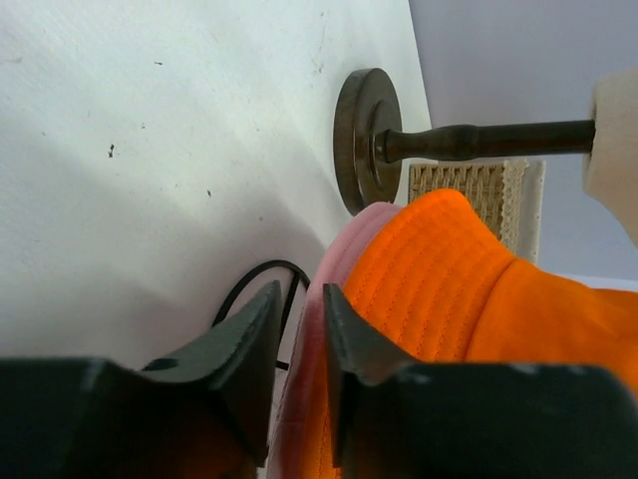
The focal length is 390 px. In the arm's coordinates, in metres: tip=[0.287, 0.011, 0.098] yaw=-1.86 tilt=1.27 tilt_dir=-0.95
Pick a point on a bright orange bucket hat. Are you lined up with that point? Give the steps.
Bright orange bucket hat: pixel (435, 281)
Where the gripper would land, going straight down: (153, 275)
Offset right in the picture ≈ 0.038 m
Offset up in the picture ≈ 0.001 m
Picture right, in the arm's axes = (cos(yaw), sin(yaw)) = (cos(-1.86), sin(-1.86)) = (-0.285, -0.958)
Picture up, in the arm's axes = (-sin(yaw), cos(yaw)) = (0.958, -0.285)
Move = offset right · picture right + offset up · picture up = 0.038 · (-0.285, -0.958) + 0.001 · (0.958, -0.285) = (-0.010, -0.037) m
Target = tip + move = (0.287, 0.011) + (-0.010, -0.037) = (0.277, -0.026) m
Distance to move = √((-0.010)² + (-0.037)²) = 0.038 m
Lined up (within 0.02 m)? 0.038 ≥ 0.02, so no
